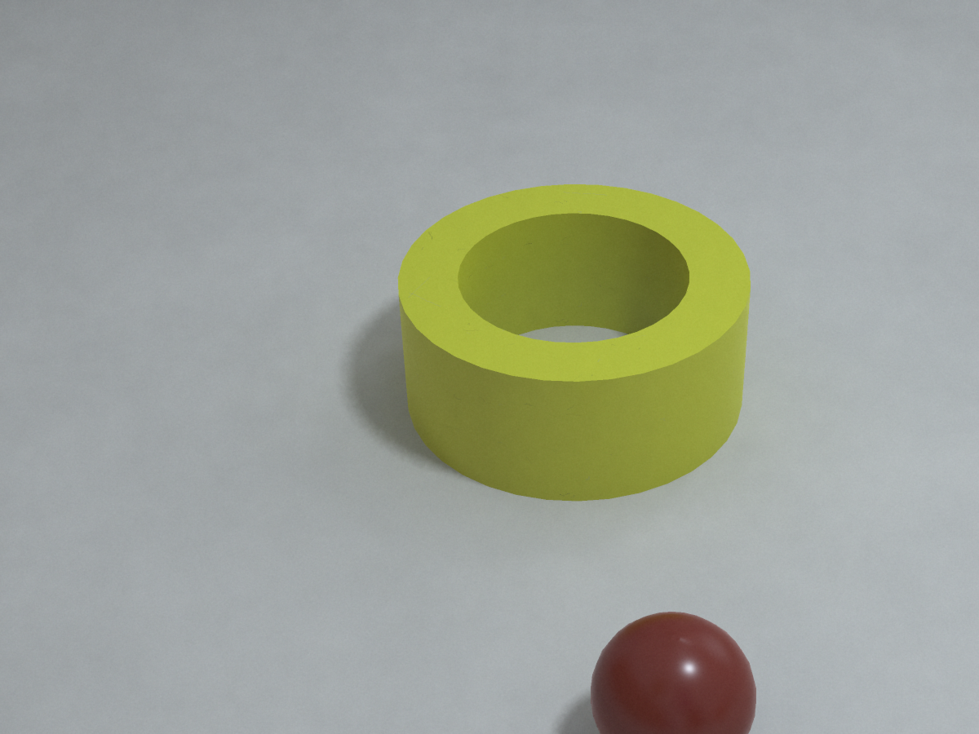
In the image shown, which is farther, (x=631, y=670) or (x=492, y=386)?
(x=492, y=386)

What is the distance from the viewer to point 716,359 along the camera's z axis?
0.499m

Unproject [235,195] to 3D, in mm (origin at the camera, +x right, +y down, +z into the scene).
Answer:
(-106, -72, 668)

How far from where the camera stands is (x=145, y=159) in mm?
695

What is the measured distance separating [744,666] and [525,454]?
0.119 m

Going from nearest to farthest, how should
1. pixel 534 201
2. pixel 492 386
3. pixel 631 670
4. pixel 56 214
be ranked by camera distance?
pixel 631 670 → pixel 492 386 → pixel 534 201 → pixel 56 214

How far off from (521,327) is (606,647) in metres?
0.187

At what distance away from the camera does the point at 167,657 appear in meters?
0.462

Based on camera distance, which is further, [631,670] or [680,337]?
[680,337]

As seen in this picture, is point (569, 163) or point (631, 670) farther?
point (569, 163)

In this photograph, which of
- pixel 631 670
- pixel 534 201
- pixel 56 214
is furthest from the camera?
pixel 56 214

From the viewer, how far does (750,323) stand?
1.911ft

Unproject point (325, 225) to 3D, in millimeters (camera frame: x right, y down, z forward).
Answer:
(-66, -57, 647)

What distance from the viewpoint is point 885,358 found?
0.563 m

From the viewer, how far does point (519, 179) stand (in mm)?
671

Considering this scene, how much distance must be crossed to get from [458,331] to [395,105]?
25.0 centimetres

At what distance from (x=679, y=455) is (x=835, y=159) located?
0.715ft

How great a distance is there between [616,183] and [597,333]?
107 mm

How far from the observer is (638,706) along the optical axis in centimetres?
39.8

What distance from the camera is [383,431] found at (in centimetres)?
54.0

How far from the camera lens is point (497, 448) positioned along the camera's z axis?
0.504 metres

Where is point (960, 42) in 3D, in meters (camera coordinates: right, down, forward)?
(0.223, -0.154, 0.757)

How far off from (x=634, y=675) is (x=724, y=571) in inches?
3.55
